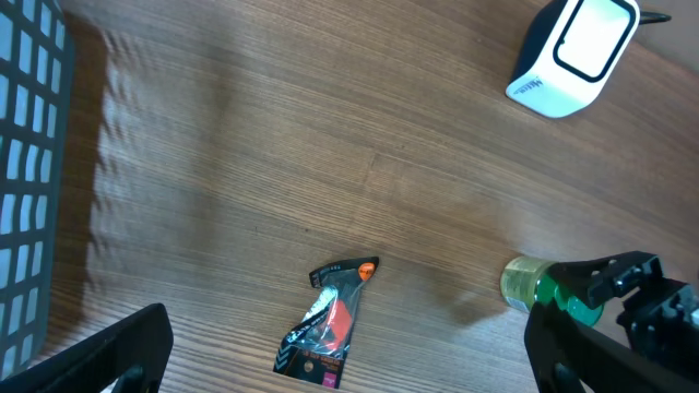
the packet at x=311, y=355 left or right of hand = Left
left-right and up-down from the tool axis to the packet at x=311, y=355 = 38mm to the left, 227mm down
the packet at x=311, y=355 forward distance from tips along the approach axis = 178mm
